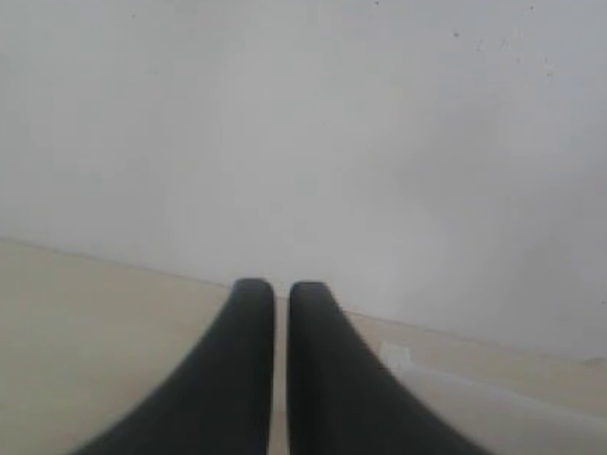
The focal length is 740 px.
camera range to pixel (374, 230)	0.703 m.
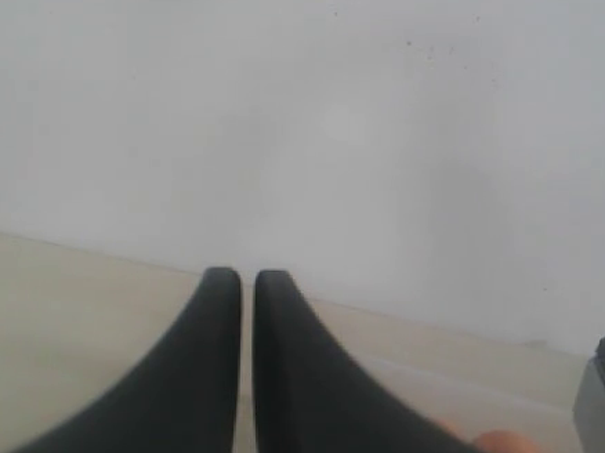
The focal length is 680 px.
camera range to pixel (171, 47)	0.619 m.
